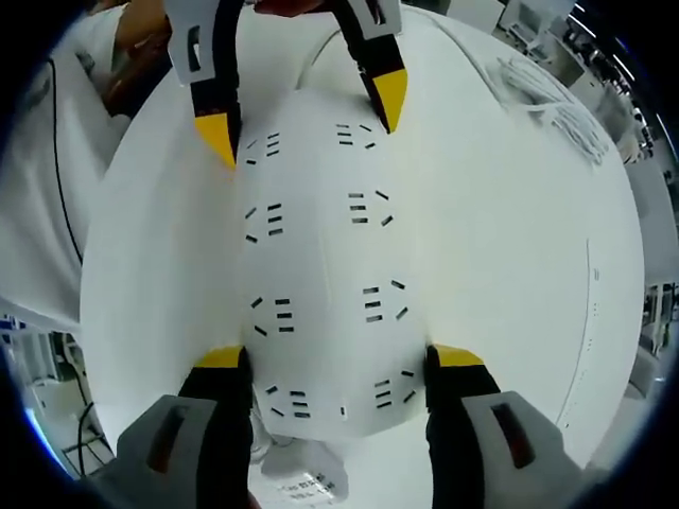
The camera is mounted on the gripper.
Estimate depth: the spot at pixel <398, 207>. [centimetres] Just the number.
11.1
From where the camera stands, is the spot at pixel <486, 378> or the spot at pixel <509, 369> closer?
spot at pixel <486, 378>
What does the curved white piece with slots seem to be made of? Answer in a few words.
Smooth white plastic
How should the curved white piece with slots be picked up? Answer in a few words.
Grip gently by both sides
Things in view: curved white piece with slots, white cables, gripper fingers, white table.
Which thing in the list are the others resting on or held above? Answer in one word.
Table
